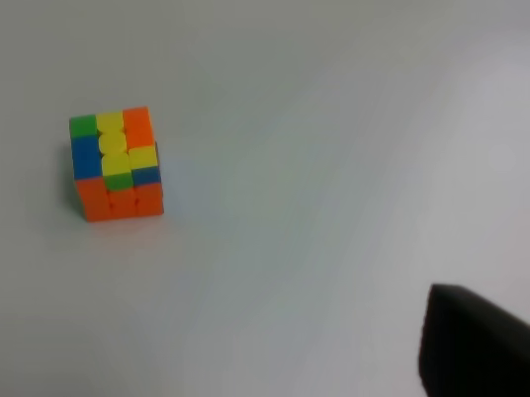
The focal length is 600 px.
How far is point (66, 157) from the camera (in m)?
0.474
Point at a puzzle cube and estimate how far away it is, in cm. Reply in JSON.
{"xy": [113, 146], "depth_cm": 41.0}
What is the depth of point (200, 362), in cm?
38.6
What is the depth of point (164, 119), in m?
0.495
